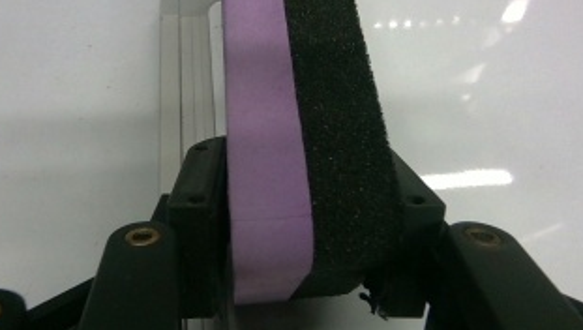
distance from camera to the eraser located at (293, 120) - 0.064 meters
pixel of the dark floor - no dark floor in this image
